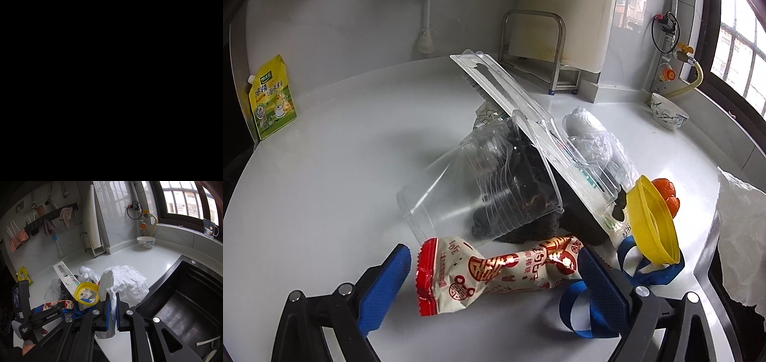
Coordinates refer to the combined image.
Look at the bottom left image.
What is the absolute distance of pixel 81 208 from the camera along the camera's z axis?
1.452 ft

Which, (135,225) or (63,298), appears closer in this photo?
(63,298)

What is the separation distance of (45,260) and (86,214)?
0.449 meters

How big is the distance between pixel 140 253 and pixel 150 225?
0.835 ft

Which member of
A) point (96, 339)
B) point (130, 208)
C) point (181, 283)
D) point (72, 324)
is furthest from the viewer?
point (130, 208)

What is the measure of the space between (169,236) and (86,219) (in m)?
0.524

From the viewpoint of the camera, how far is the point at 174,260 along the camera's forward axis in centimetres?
32.2

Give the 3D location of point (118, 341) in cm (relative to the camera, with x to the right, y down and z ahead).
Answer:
(1.3, 13.8, 14.0)

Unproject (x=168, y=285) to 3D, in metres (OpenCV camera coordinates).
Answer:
(0.216, 0.037, 0.278)

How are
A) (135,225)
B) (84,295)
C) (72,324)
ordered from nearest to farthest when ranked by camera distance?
(72,324)
(84,295)
(135,225)

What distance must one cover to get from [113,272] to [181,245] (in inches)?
19.64

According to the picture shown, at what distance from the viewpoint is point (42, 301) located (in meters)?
0.287

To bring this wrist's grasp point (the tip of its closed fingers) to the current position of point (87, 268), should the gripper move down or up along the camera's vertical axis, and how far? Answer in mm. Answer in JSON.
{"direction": "up", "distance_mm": 64}

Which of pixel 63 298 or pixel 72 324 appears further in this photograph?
pixel 63 298

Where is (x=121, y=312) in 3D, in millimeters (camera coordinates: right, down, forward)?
(9, 36, 79)

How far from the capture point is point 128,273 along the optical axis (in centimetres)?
13.5

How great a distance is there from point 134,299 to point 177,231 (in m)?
0.503

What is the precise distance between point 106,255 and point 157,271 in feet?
1.052

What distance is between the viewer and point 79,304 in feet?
0.728

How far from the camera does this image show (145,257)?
0.390 m

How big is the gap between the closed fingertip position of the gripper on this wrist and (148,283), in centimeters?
17.0

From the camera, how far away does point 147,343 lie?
4.0cm

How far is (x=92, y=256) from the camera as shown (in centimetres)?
54.8

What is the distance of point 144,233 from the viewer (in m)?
0.500

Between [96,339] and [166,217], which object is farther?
[166,217]

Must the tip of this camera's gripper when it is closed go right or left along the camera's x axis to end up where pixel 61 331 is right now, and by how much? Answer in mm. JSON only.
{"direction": "left", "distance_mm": 42}

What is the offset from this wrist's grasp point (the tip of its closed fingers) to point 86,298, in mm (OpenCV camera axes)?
(-75, 27, 101)
